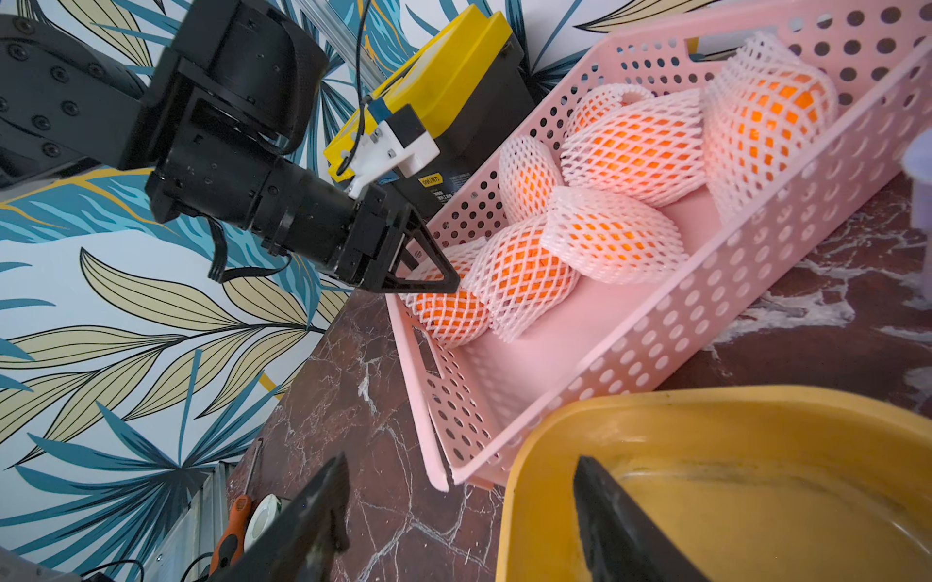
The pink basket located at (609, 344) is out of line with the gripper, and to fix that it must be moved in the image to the left.
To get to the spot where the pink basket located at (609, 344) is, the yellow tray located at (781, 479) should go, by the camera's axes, 78 millimetres left, 58 millimetres up and 6 millimetres forward.
